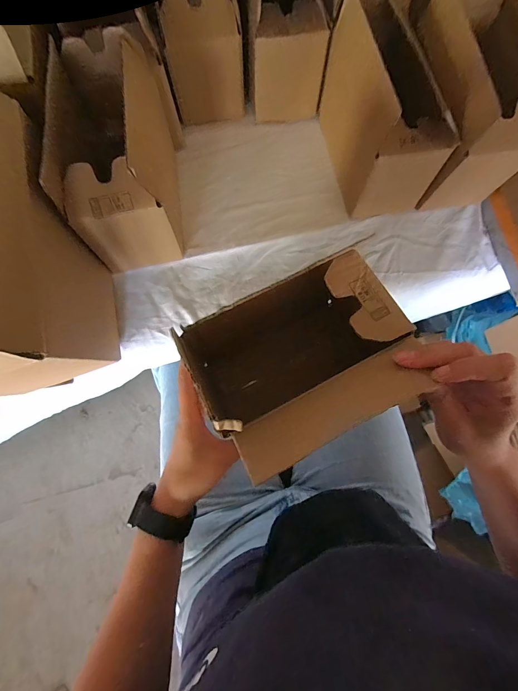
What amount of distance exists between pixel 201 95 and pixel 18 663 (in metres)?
1.463

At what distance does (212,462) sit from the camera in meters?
0.296

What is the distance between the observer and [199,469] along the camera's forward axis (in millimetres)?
294

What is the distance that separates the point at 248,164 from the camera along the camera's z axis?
47.9 cm

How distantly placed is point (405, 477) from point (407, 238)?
35.4cm

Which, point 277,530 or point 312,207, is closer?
point 277,530

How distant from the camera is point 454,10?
312mm

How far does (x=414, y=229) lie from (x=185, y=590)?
0.591m

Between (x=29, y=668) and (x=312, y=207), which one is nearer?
(x=312, y=207)

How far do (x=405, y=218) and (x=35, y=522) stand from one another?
123.3 cm

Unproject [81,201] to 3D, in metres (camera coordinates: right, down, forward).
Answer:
(-0.176, -0.142, 0.313)

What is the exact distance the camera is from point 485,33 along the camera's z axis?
0.374 m

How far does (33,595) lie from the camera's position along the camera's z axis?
35.72 inches

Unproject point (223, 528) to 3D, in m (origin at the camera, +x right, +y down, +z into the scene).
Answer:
(-0.049, 0.251, 0.435)

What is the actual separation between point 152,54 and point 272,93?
162mm

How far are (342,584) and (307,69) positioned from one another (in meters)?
0.565

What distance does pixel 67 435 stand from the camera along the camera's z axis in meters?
1.007

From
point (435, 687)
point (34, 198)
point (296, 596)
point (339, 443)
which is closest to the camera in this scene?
point (435, 687)

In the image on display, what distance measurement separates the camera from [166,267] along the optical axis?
43.7 centimetres

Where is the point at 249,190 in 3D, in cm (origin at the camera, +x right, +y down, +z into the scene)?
(-1.5, -23.1, 47.1)

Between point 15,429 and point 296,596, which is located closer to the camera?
point 296,596

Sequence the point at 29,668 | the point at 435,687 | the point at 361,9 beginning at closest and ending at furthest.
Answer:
1. the point at 435,687
2. the point at 361,9
3. the point at 29,668

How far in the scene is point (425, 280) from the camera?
0.459 meters
